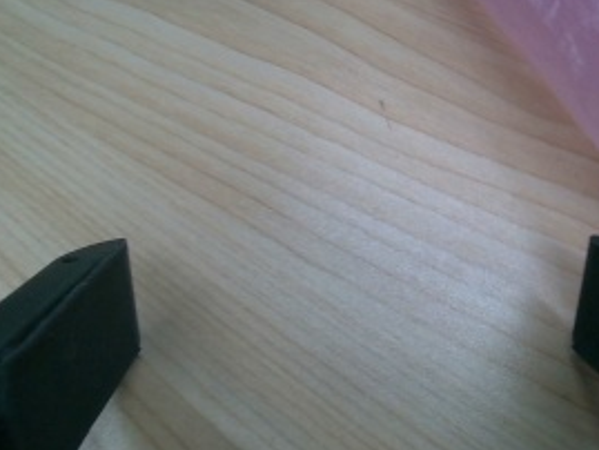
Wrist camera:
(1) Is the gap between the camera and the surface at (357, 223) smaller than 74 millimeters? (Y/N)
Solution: N
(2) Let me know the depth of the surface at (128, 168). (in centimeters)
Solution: approximately 11.7 centimeters
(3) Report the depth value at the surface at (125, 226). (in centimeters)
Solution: approximately 10.9 centimeters
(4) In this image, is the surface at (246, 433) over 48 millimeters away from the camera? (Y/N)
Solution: Y
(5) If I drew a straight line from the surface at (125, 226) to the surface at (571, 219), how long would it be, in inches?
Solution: approximately 4.0 inches
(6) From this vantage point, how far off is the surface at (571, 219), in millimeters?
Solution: approximately 110 millimeters
